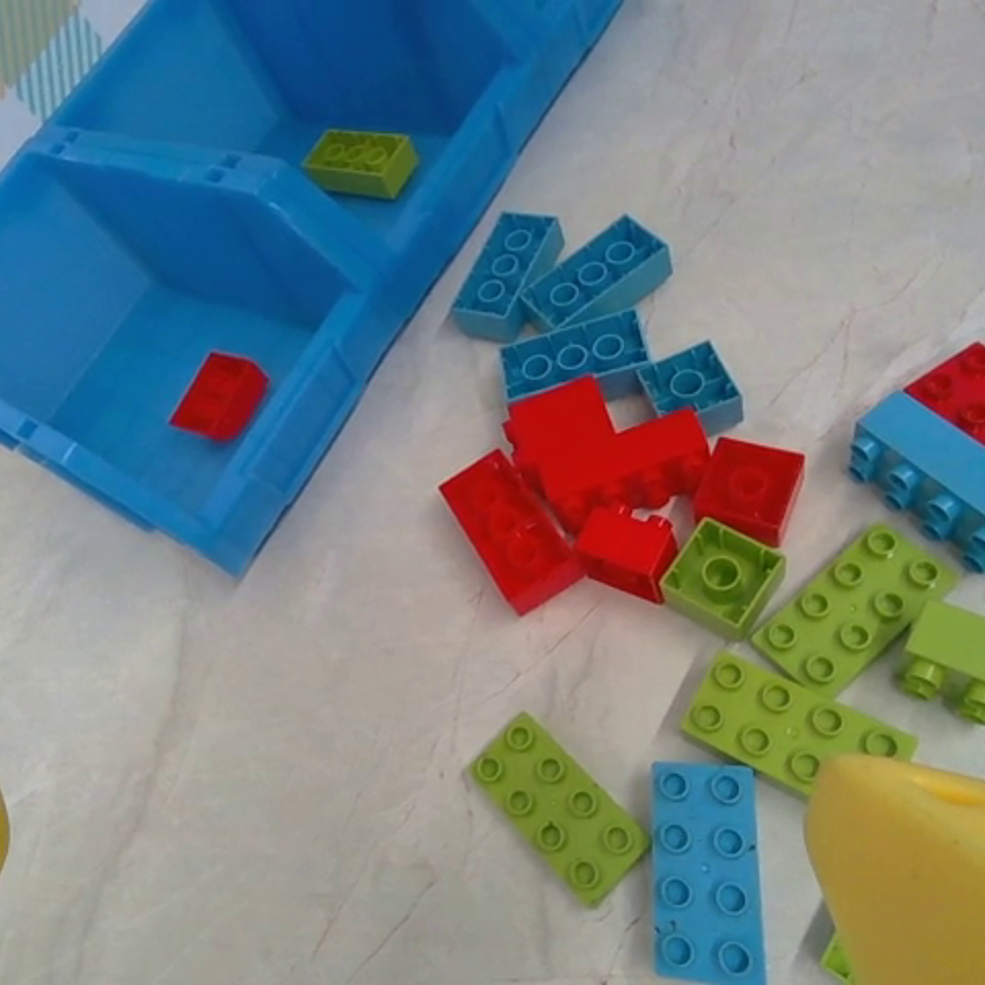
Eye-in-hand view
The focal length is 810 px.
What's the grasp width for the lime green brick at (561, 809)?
1.2 in
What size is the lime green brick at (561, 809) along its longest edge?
2.5 in
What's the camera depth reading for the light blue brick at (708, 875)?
9.8 in
